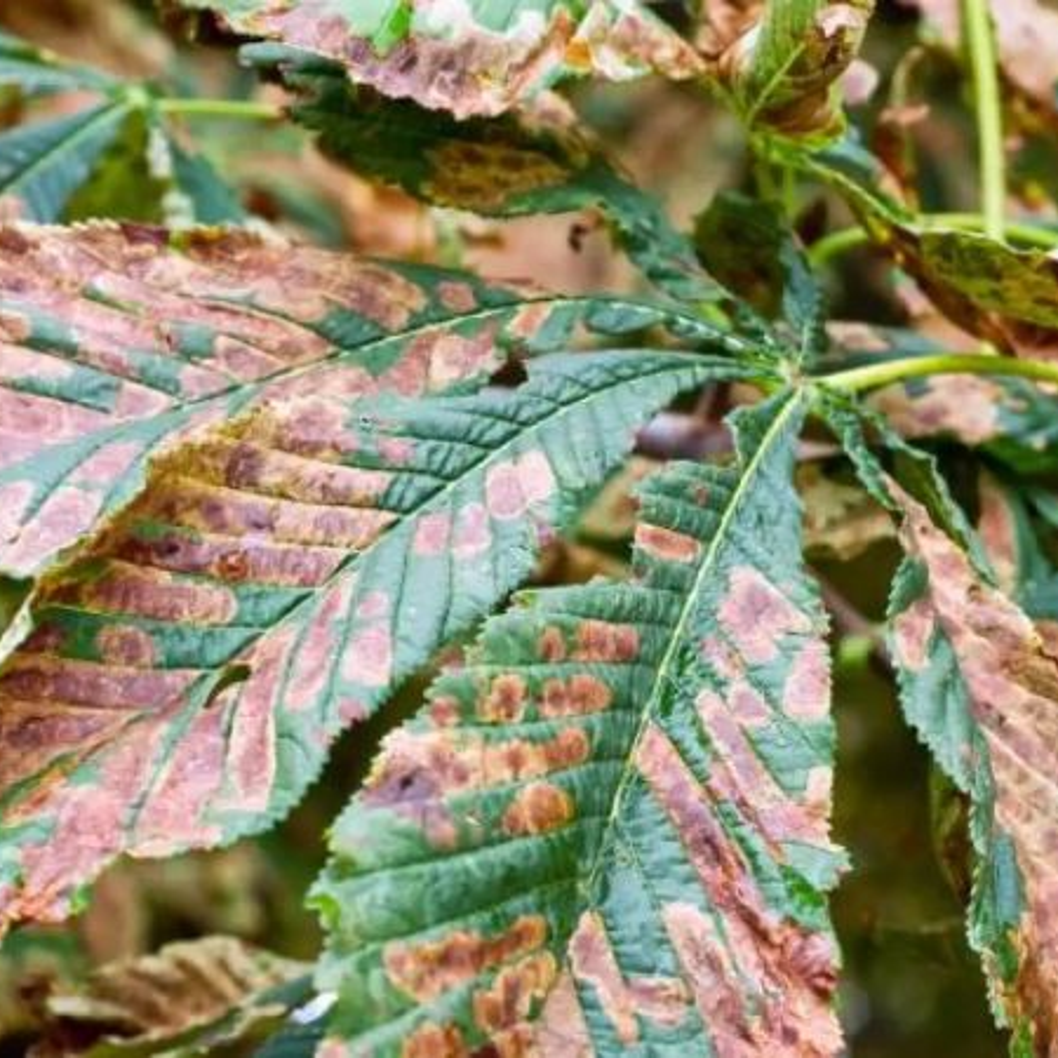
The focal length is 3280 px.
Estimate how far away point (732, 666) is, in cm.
44.7
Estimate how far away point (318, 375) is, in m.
0.475
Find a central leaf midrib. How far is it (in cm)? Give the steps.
Pixel: (344, 572)
Endpoints: (29, 779), (692, 356)
Span in the image = √((692 - 29)² + (779 - 356)²) = 786 px
Actual span ≈ 10.5 cm
Depth = focal length × actual span / span in the image = 3280 × 10.5 / 786 = 43.8 cm
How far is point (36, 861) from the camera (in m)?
0.419
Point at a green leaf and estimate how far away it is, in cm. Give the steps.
Pixel: (497, 170)
Endpoints: (290, 76), (722, 292)
Span in the image = √((722 - 290)² + (292 - 76)²) = 483 px
Actual span ≈ 7.6 cm
Depth = focal length × actual span / span in the image = 3280 × 7.6 / 483 = 51.6 cm
